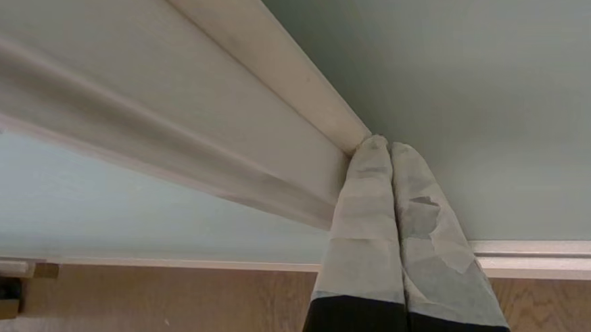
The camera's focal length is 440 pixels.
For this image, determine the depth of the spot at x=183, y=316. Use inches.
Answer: It's 37.4 inches away.
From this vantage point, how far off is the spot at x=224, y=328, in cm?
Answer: I'd say 90.4 centimetres.
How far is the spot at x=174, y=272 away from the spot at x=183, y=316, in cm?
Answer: Estimated: 9.7 centimetres.
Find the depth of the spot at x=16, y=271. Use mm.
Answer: It's 1037 millimetres away.
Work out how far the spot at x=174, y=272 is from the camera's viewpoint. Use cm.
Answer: It's roughly 98.6 centimetres from the lens.
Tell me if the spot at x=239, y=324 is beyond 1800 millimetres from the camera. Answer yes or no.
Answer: no
